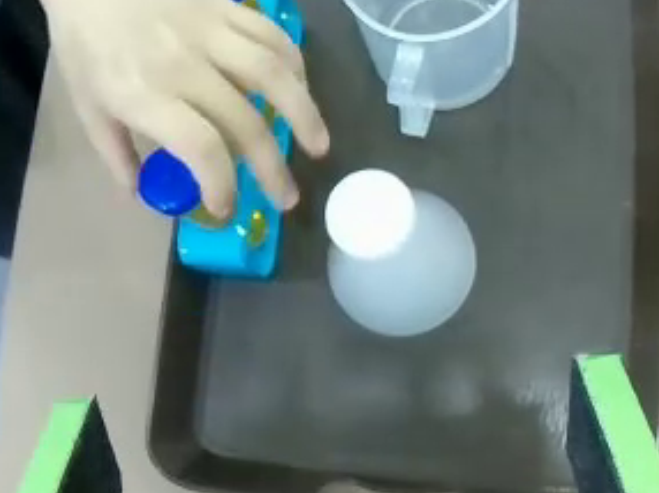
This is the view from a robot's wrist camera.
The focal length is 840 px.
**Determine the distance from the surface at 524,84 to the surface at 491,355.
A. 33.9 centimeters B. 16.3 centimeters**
B

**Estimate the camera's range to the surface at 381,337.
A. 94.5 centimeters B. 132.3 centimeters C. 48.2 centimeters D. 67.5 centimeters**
C

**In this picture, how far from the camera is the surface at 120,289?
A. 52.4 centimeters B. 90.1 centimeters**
A

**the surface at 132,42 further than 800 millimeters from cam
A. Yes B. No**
B

